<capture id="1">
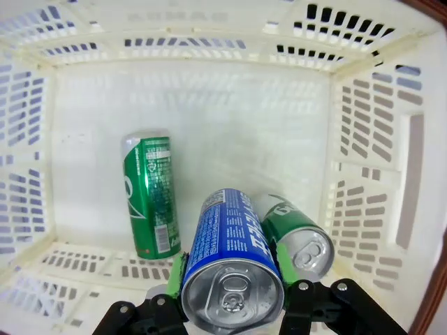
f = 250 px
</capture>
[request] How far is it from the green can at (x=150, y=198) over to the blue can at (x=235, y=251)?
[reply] ~15.7 cm
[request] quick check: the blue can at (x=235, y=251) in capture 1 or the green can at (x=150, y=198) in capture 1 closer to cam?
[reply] the blue can
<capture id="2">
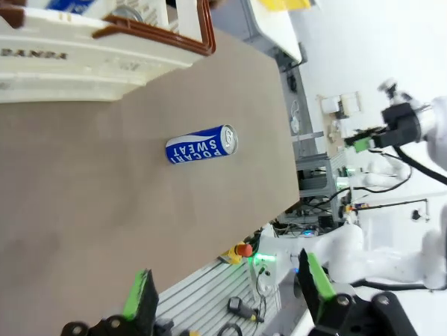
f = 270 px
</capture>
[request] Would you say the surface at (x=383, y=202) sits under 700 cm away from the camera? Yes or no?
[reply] yes
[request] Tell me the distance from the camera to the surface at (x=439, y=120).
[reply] ~45.9 cm
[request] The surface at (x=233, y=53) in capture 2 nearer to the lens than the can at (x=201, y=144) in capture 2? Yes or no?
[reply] no
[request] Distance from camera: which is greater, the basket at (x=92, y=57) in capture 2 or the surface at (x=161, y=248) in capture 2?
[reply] the surface at (x=161, y=248) in capture 2
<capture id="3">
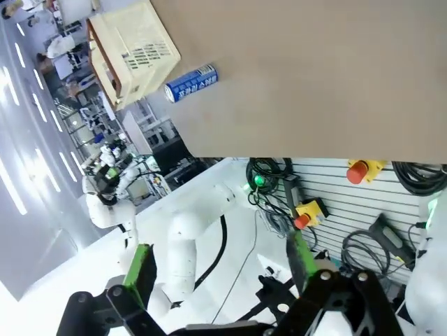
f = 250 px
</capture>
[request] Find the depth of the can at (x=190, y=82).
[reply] ~56.2 cm
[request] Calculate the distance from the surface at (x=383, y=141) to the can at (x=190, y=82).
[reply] ~42.8 cm
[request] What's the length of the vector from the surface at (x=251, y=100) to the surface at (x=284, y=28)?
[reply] ~21.2 cm
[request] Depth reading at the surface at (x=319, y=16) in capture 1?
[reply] ~14.7 cm
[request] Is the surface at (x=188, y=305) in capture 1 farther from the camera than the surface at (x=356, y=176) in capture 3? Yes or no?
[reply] no
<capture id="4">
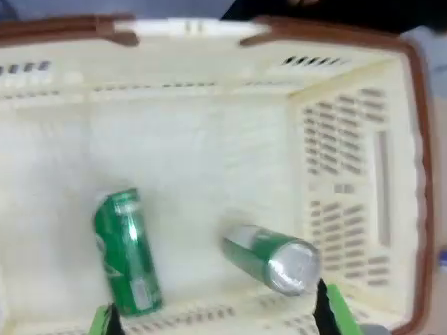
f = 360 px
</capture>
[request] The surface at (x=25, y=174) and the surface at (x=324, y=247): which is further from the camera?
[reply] the surface at (x=324, y=247)
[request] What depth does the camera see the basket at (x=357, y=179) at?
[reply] ~34.8 cm
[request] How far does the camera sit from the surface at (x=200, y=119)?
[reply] ~40.6 cm
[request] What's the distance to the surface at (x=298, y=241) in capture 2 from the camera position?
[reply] ~92.3 cm
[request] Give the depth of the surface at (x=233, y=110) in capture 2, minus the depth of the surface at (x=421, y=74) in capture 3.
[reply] 49.9 cm
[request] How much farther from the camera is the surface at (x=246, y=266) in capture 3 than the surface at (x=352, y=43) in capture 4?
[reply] 201.4 cm
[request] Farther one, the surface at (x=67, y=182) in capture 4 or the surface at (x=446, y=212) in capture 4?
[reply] the surface at (x=446, y=212) in capture 4
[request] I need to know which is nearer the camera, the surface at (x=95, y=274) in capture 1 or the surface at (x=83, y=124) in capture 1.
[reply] the surface at (x=95, y=274) in capture 1
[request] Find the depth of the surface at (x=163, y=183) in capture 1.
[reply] ~24.9 cm
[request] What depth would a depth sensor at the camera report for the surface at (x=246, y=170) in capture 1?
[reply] ~29.5 cm
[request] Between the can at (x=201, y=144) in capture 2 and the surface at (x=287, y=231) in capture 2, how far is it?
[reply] ~262.2 cm
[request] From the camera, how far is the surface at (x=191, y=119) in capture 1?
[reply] ~28.4 cm
